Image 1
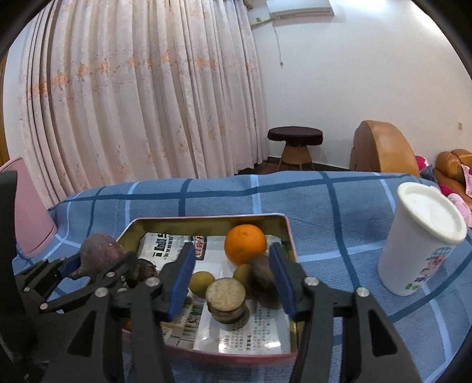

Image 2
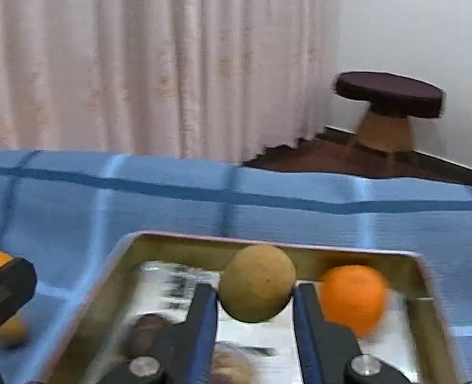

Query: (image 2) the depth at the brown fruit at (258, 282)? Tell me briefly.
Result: Its depth is about 4.5 inches.
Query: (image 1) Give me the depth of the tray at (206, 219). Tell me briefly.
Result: 8.4 inches.
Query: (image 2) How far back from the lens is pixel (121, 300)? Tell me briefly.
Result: Somewhere near 9.2 inches.
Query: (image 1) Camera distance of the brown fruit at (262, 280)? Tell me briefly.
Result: Roughly 5.5 inches.
